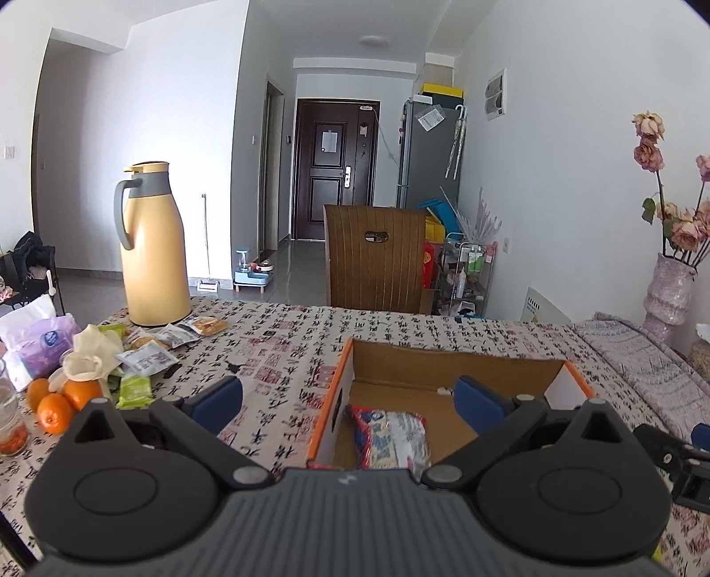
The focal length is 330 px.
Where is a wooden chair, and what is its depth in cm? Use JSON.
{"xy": [377, 262], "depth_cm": 119.5}
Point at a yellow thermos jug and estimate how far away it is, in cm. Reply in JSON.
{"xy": [151, 248], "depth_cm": 51.6}
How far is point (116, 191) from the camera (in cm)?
43.5
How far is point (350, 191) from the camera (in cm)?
450.1
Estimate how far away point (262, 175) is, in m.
3.376
